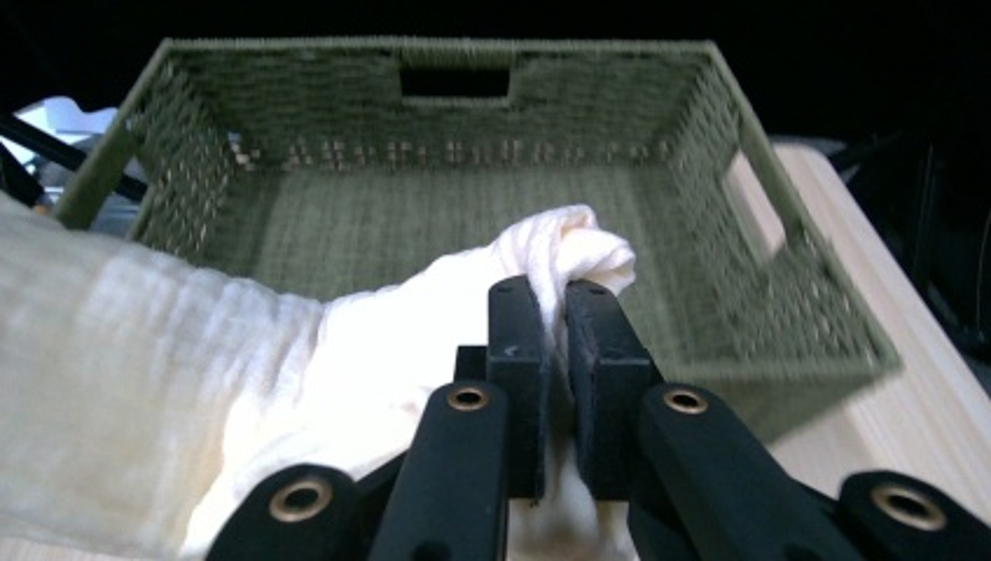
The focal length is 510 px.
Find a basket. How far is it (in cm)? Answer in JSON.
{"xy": [805, 316], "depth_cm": 26.6}
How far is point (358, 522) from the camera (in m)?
0.06
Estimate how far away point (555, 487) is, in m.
0.08
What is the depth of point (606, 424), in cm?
7.5
